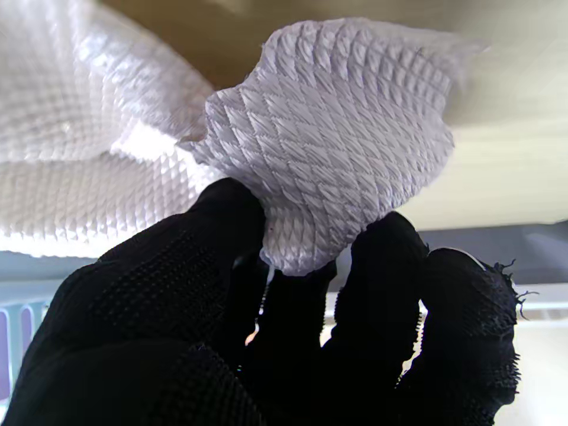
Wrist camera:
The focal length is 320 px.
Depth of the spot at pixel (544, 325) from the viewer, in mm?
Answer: The estimated depth of the spot at pixel (544, 325) from the camera is 483 mm.
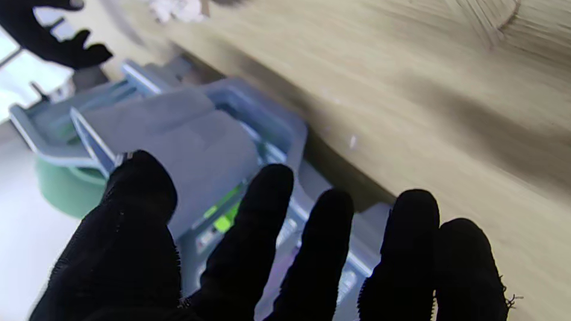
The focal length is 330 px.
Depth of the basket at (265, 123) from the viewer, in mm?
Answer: The estimated depth of the basket at (265, 123) from the camera is 321 mm.
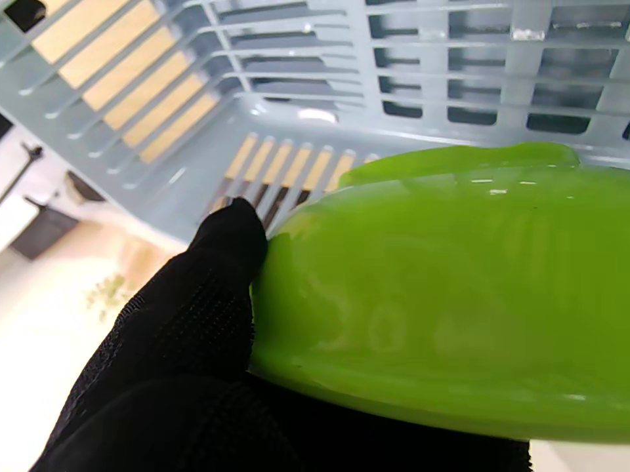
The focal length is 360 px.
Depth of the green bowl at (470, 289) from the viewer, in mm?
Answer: The estimated depth of the green bowl at (470, 289) from the camera is 82 mm.
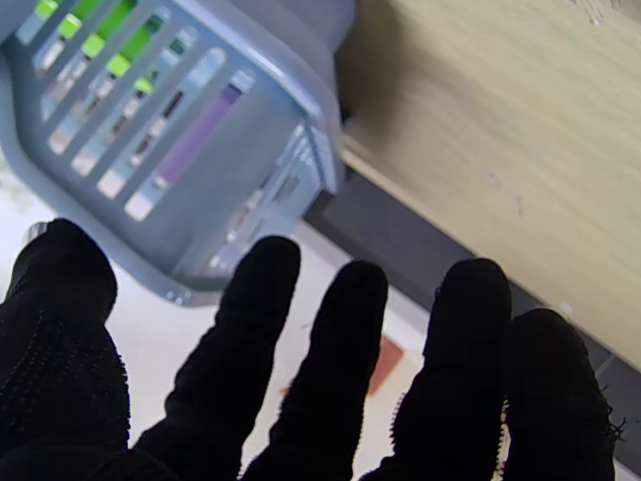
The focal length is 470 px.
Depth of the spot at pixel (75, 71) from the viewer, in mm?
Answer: The estimated depth of the spot at pixel (75, 71) from the camera is 257 mm.
